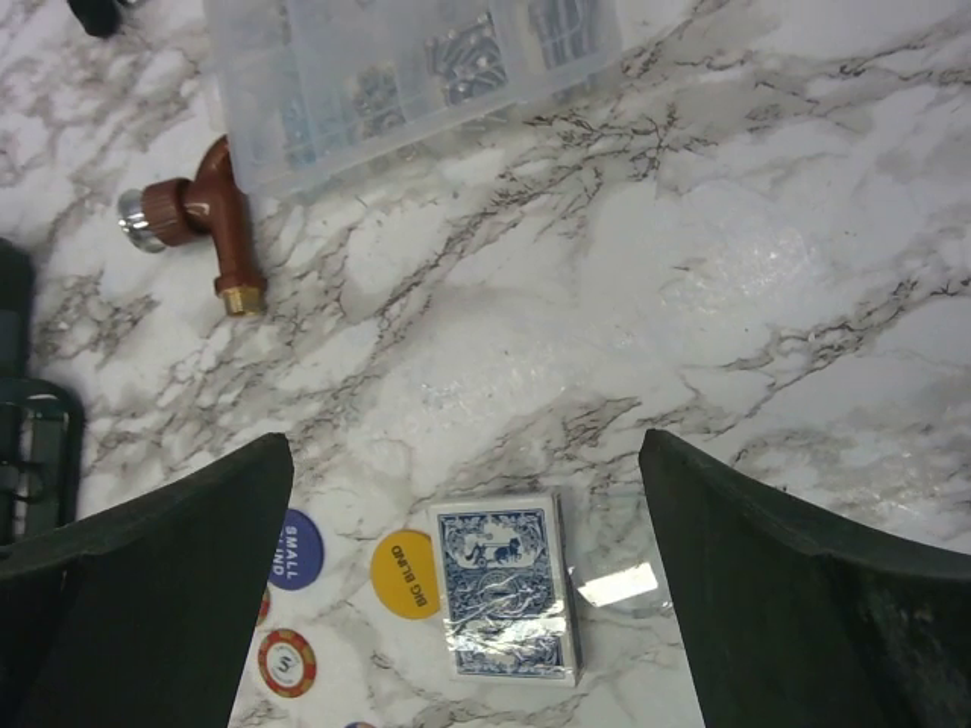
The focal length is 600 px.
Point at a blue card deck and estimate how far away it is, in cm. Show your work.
Location: (507, 607)
Edge pixels: (492, 497), (517, 682)
Span in the image = √((517 − 492)² + (682 − 497)²) = 187 px
Actual span ≈ 9.1 cm
Depth = focal length × actual span / span in the image = 600 × 9.1 / 187 = 29.2 cm
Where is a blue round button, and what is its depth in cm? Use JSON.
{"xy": [298, 560], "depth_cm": 34.5}
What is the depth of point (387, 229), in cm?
32.6
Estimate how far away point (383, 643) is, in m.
0.330
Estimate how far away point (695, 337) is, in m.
0.273
